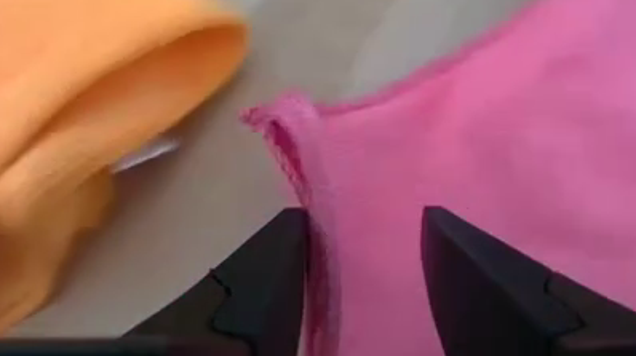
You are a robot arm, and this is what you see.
Which way is the orange towel near (10, 53) from the fingertips, left or right, and how far, in millimetres?
Left: 96 mm.
How far are the gripper fingertips from the pink towel near (612, 133), in millimetres?
About 83 mm.
Estimate the vertical offset, in the gripper's frame, from the end-effector axis to the orange towel near (10, 53). (Unit: millimetres)
Up: 30 mm.
